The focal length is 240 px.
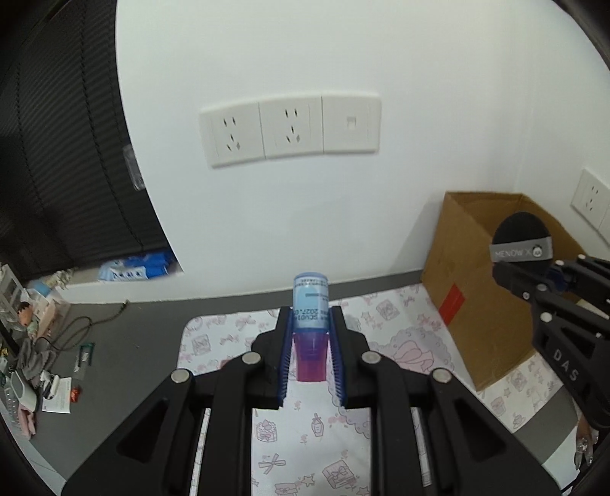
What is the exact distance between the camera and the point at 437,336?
385 mm

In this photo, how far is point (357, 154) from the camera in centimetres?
33.2

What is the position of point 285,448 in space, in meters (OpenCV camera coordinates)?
(-0.037, 0.292, 0.258)

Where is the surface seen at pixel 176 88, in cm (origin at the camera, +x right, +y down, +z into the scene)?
(-18.5, -22.5, 22.4)

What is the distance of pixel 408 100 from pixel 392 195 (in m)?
0.169

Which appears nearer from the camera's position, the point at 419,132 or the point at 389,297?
the point at 419,132

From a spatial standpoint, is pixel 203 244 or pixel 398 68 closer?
pixel 398 68

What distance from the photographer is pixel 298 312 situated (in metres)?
0.117

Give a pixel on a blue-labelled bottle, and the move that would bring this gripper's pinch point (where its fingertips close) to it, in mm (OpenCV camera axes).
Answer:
(311,305), offset (1, -8, -15)

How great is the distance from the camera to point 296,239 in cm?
42.3

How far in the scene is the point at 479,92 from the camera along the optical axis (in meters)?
0.258

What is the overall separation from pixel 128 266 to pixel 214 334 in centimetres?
26.2

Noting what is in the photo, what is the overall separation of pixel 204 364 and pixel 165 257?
0.237m

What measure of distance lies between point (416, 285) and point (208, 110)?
517 mm

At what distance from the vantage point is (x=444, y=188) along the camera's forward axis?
38.7cm

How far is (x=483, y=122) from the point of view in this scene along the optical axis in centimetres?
29.6

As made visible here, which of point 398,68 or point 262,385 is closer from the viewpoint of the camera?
point 262,385

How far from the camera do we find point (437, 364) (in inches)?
13.43
